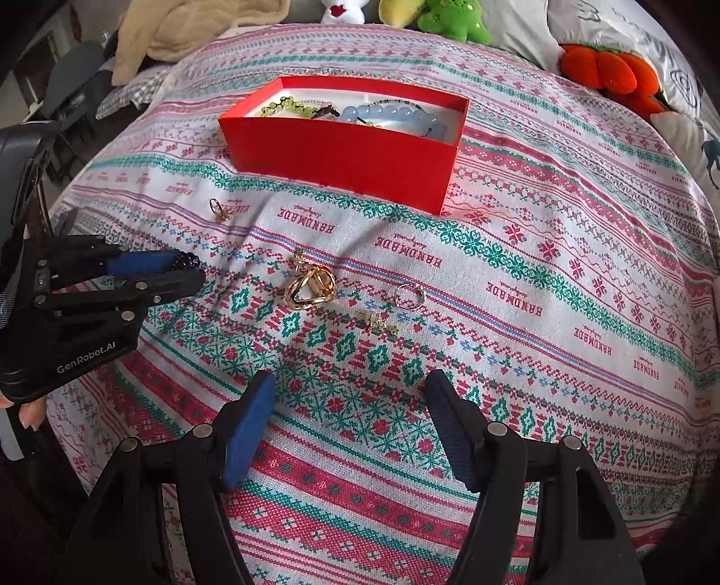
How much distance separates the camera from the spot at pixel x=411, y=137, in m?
0.135
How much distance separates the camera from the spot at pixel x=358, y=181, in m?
0.184
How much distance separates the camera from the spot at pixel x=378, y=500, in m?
0.102
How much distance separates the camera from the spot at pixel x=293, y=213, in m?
0.179
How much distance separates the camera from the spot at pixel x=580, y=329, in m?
0.136
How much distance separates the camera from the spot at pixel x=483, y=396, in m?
0.128
